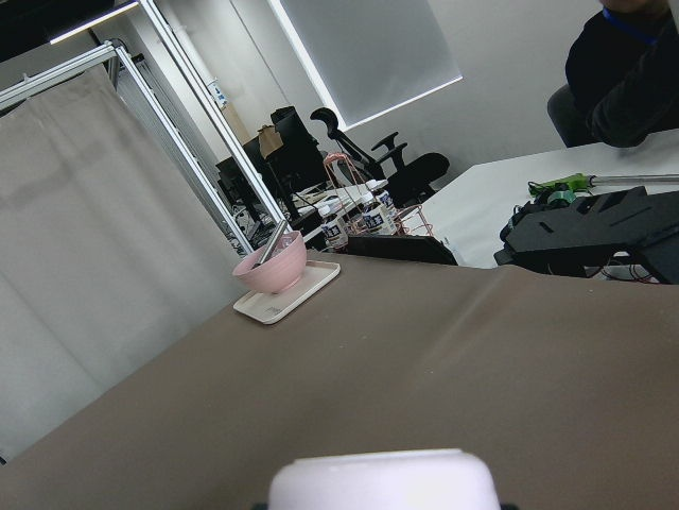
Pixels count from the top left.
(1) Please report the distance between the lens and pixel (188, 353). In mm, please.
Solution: 1185 millimeters
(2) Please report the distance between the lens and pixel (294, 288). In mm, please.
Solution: 1168 millimeters
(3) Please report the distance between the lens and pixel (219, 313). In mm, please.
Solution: 1344 millimeters
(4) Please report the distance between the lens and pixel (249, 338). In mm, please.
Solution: 1045 millimeters
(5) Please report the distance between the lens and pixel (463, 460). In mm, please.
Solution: 111 millimeters
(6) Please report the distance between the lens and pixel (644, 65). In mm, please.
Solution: 970 millimeters
